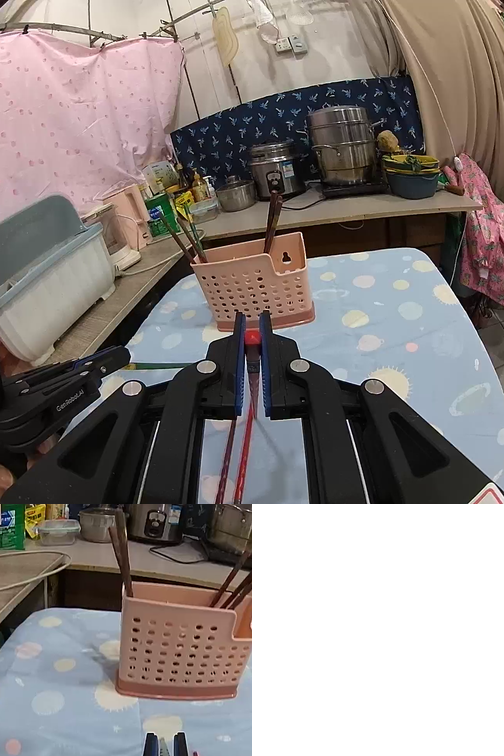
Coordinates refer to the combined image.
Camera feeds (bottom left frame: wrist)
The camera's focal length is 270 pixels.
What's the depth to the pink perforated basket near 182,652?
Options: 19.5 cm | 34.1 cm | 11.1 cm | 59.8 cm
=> 34.1 cm
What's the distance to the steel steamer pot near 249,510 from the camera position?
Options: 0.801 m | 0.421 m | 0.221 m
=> 0.801 m
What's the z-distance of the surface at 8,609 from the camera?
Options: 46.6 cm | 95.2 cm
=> 46.6 cm
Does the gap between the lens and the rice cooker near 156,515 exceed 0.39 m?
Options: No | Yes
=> Yes
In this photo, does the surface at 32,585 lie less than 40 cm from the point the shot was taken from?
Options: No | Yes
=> No
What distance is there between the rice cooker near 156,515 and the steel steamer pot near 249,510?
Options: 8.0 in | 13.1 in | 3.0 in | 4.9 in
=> 13.1 in
